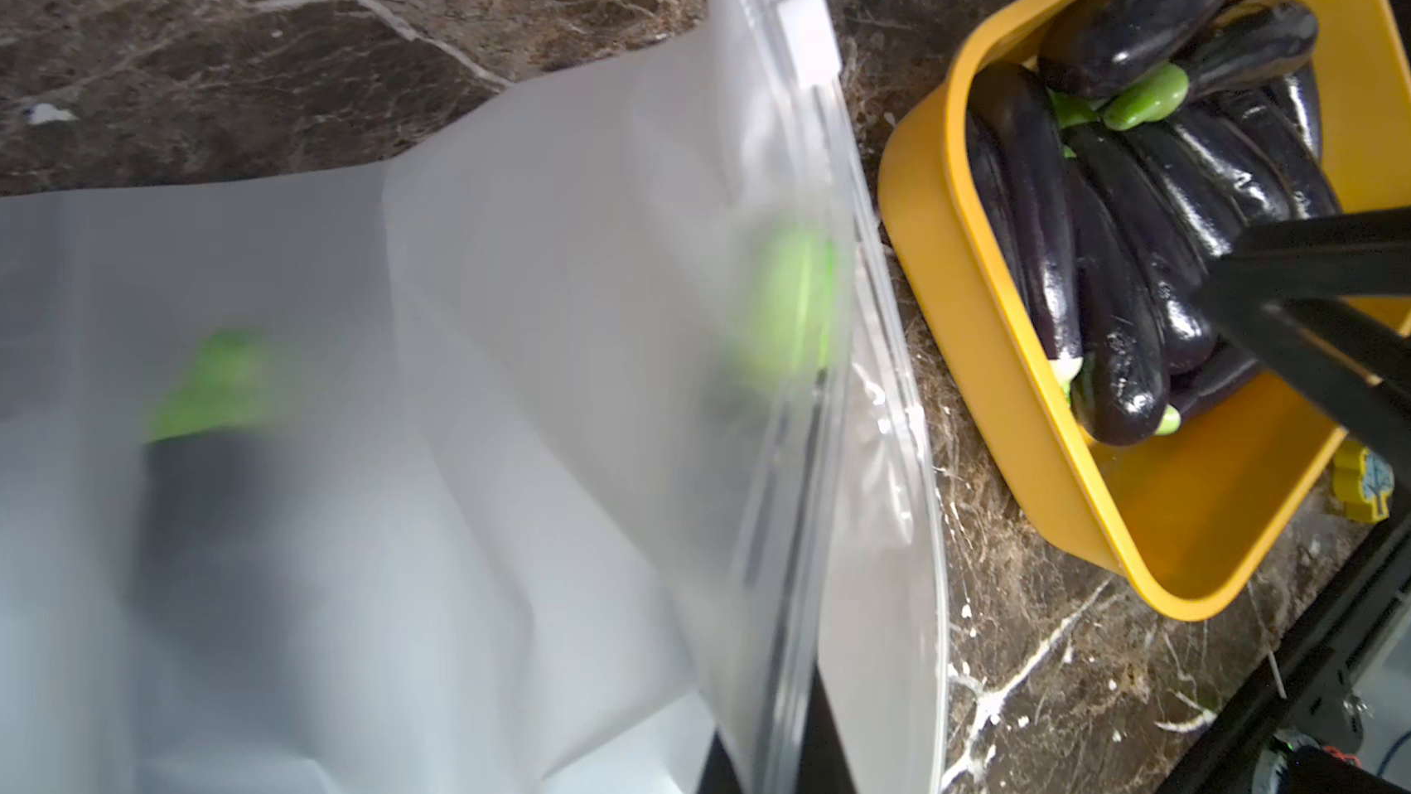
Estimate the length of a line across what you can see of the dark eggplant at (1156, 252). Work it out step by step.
Actual span ≈ 12.3 cm
Endpoints: (1102, 129), (1203, 359)
Span in pixels = sqrt((1203 - 1102)^2 + (359 - 129)^2) = 251 px
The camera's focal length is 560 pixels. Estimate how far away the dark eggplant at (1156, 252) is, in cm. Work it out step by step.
Depth = focal length * actual span / span in pixels = 560 * 12.3 / 251 = 27.4 cm
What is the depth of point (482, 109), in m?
0.202
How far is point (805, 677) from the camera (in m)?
0.080
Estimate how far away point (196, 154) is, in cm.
17.0
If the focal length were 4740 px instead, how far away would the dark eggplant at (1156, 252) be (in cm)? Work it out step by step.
Depth = focal length * actual span / span in pixels = 4740 * 12.3 / 251 = 232.3 cm
